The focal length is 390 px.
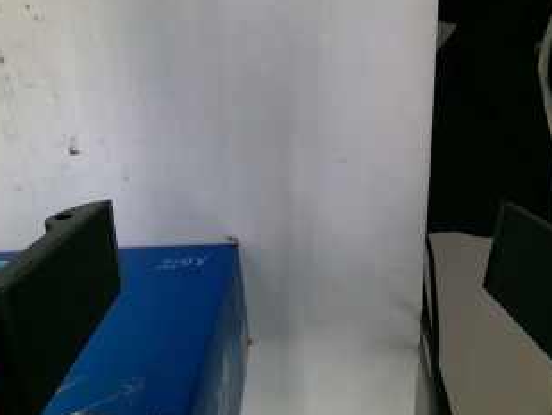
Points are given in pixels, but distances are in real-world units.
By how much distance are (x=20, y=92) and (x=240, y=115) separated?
157mm

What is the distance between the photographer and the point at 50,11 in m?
0.25

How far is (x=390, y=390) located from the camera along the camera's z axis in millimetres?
347

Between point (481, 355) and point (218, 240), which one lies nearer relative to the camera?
point (218, 240)

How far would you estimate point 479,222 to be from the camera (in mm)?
404

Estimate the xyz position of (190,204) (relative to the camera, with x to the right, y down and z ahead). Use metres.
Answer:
(-0.065, -0.002, 0.294)

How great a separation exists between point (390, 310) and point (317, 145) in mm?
150

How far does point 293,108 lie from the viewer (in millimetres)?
268

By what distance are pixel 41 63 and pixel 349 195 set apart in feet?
0.77

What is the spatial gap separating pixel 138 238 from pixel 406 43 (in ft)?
0.79

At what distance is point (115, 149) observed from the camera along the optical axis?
281 millimetres

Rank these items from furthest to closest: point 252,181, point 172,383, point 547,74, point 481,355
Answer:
point 481,355 > point 547,74 > point 252,181 > point 172,383

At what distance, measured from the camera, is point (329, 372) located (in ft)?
1.12

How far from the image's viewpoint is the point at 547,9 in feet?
1.08

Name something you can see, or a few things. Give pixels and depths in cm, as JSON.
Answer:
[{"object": "box", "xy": [167, 331], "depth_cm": 20.3}]

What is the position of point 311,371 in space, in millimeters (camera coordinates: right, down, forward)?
(31, 144, 342)

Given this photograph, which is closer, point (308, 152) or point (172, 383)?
point (172, 383)

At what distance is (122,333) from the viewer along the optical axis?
0.661 feet
